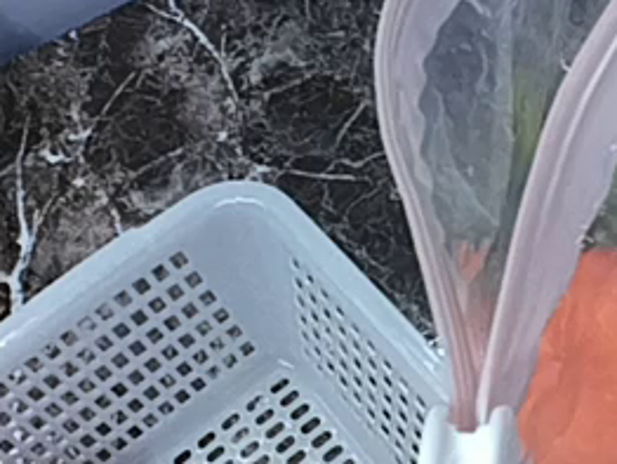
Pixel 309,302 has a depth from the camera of 13.8 inches.
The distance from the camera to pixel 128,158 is 21.0 inches.
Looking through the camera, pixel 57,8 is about 26.1 inches away.
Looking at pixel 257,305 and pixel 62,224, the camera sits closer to pixel 257,305.
